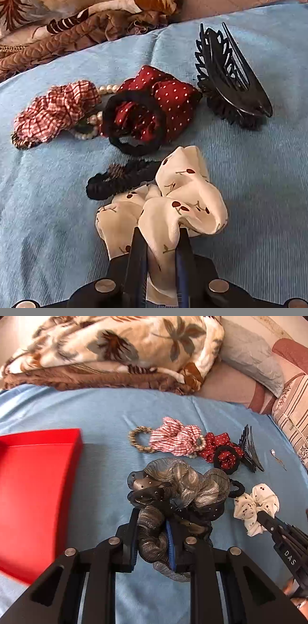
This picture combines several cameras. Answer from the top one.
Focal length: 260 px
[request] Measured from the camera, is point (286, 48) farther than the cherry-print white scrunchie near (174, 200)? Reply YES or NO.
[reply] YES
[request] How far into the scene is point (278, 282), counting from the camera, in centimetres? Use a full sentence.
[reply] Relative to the camera, point (278, 282) sits at a depth of 11.8 cm.
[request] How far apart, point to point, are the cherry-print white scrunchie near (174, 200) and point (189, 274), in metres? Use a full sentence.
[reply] A string stretched from the cherry-print white scrunchie near (174, 200) to point (189, 274) would measure 0.039 m.
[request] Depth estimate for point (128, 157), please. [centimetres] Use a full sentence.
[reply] In this image, the depth of point (128, 157) is roughly 21.6 cm.
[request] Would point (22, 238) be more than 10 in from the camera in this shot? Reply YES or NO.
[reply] NO
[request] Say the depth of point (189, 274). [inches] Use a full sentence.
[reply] Seen from the camera, point (189, 274) lies at a depth of 3.0 in.
